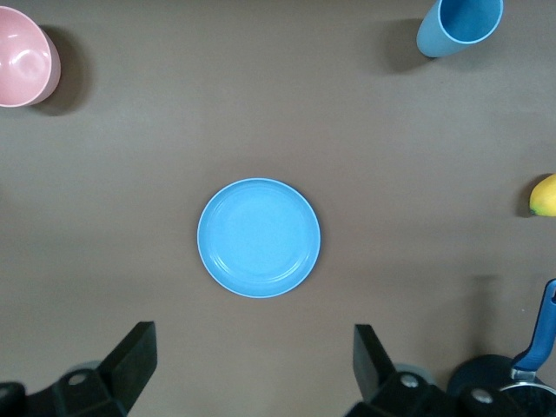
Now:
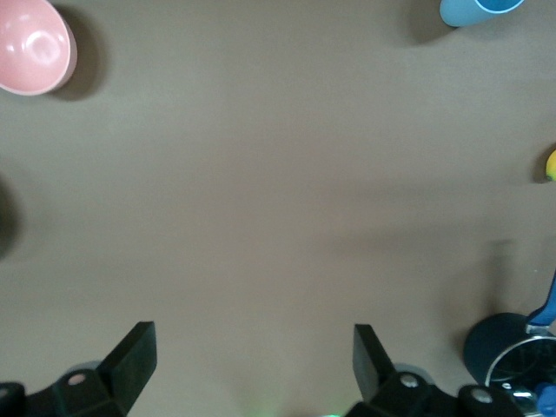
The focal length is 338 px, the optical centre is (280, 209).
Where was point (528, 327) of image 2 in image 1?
[513, 371]
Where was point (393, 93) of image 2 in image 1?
[370, 119]
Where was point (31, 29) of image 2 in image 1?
[19, 48]
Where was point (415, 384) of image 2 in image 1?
on the gripper
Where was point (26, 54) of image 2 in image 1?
[12, 70]
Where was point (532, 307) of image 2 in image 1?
[518, 349]
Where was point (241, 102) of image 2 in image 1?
[217, 123]
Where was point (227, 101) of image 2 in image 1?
[204, 121]
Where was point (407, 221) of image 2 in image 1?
[384, 250]
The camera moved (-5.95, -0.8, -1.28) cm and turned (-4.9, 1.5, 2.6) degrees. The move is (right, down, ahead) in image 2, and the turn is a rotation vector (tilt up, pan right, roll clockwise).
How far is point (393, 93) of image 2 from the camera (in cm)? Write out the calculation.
Same point in image 1: (370, 119)
Lens distortion: small
Corrected for the turn = (370, 119) rotated by (4.9, -1.5, -2.6) degrees = (358, 84)
Disparity in x = 358 − 393 = -35 px
Pixels from centre = 358 − 280 = 78 px
Depth = (focal length × move right − pixels from centre × move ahead) ÷ disparity = (338 × (-5.95) − 78 × (-1.28)) ÷ (-35) = (-2011.1 − (-99.84)) ÷ (-35) = -1911.26 ÷ (-35) = 54.6 cm
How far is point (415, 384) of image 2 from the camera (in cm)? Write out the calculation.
Same point in image 1: it moves with the camera, so can't triangulate
Depth ≈ 10.2 cm
